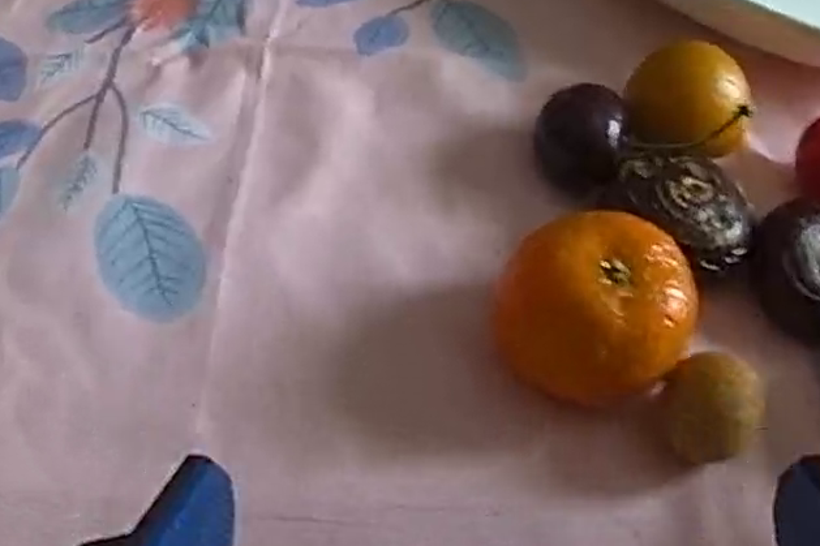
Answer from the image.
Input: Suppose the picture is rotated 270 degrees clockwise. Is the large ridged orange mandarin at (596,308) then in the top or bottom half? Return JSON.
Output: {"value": "top"}
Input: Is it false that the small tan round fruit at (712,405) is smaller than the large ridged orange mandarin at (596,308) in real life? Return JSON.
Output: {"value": "no"}
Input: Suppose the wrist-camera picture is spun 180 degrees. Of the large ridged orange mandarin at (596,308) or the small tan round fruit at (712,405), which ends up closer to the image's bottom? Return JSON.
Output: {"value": "the large ridged orange mandarin"}
